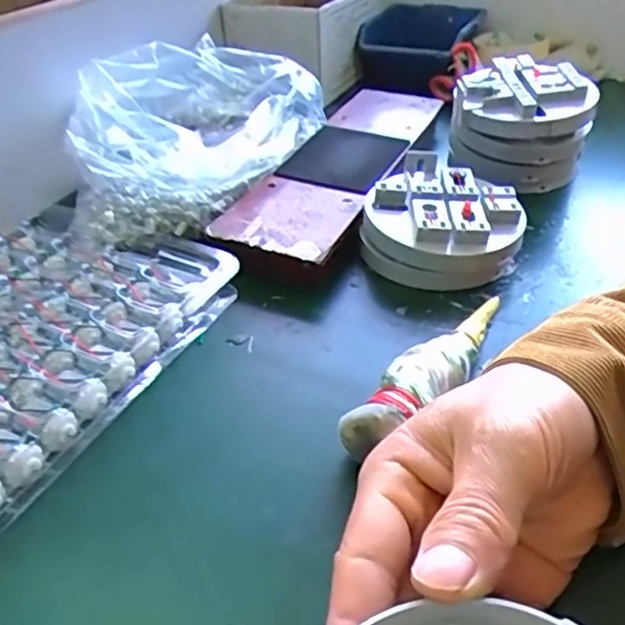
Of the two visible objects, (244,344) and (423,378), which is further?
(244,344)

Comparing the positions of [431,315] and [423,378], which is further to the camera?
[431,315]

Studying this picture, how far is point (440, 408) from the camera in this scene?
0.238m

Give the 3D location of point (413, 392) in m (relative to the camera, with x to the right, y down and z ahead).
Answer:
(0.046, 0.036, 0.283)

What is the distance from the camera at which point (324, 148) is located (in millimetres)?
518

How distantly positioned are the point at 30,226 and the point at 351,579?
0.332 metres

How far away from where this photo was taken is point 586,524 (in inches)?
9.37

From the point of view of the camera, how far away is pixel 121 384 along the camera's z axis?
33.2 centimetres

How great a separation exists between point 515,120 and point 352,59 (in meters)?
0.279

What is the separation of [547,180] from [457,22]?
12.24 inches

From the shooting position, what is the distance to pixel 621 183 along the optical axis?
66.3cm

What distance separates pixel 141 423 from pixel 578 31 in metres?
0.631

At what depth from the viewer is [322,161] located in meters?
0.490

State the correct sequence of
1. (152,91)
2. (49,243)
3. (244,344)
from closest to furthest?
(244,344) < (49,243) < (152,91)

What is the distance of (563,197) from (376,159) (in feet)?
0.512

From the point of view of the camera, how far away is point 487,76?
48.9 cm

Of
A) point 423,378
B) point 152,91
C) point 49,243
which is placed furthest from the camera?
point 152,91

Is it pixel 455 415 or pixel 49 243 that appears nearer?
pixel 455 415

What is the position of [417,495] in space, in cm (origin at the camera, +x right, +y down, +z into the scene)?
(3.7, 6.4, 22.1)

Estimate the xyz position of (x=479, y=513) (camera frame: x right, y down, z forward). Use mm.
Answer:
(51, 62, 193)

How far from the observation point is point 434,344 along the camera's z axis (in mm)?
315

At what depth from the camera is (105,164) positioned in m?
0.425

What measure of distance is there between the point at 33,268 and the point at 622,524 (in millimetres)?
344
